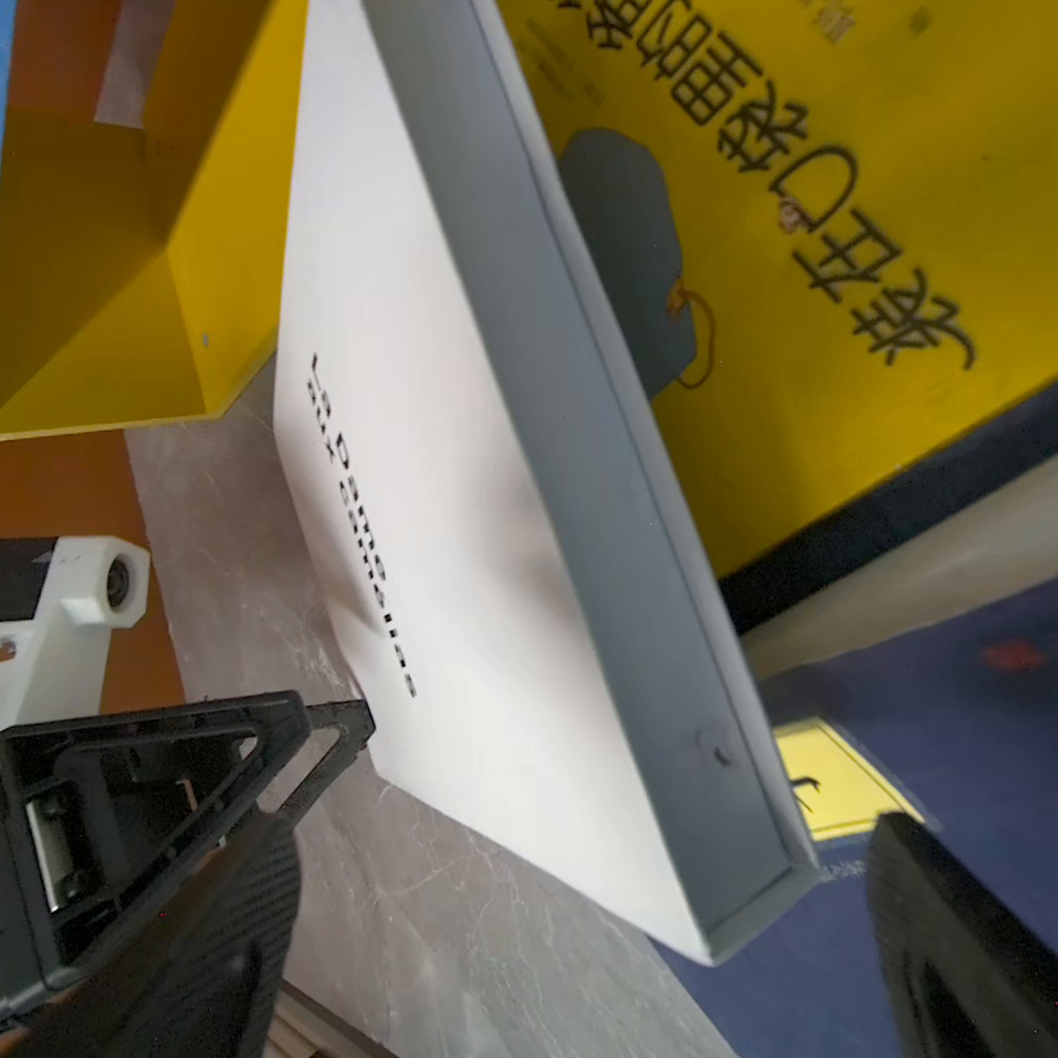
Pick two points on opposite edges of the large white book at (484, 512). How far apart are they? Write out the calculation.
Actual span: about 17.0 cm
Edges: (305, 38), (641, 928)
Apparent span = sqrt((641 - 305)^2 + (928 - 38)^2) = 951 px
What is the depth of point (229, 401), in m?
0.448
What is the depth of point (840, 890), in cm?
16.0
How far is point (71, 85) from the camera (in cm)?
55.9
